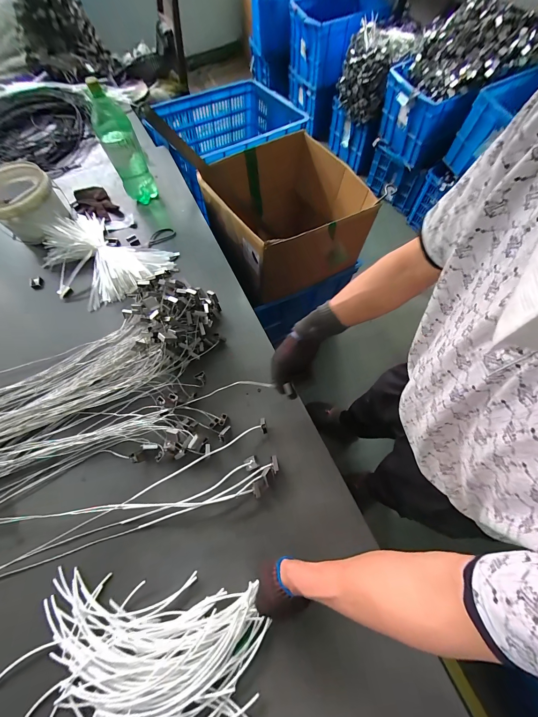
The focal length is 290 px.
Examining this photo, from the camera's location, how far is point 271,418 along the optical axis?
0.695 meters

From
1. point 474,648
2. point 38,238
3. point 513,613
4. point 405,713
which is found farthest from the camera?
point 38,238

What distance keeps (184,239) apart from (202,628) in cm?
104.1

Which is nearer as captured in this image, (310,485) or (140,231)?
(310,485)

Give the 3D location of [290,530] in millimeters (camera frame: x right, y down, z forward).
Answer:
(45, 353, 584)

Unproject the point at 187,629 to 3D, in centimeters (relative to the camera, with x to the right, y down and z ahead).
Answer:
(-15.4, 51.2, 53.9)

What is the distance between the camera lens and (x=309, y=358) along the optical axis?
61.5 centimetres

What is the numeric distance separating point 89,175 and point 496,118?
6.302ft

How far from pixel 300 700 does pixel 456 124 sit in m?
2.498

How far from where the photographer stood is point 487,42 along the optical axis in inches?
58.85

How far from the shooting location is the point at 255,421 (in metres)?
0.689

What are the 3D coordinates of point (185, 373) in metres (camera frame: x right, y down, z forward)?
(-0.215, 0.039, 0.739)

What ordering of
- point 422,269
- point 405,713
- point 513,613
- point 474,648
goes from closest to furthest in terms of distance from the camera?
point 513,613, point 474,648, point 422,269, point 405,713

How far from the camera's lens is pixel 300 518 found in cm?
59.2

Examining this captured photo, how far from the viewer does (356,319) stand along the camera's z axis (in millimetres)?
548

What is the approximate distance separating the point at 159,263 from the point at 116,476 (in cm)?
62.6

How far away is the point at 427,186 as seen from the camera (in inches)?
72.03

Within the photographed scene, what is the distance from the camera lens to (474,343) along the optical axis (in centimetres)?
27.8

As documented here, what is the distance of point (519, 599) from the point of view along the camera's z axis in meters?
0.219

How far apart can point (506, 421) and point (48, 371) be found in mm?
974

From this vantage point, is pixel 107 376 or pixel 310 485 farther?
pixel 107 376

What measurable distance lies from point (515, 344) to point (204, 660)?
2.313 ft

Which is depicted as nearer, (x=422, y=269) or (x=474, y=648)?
(x=474, y=648)
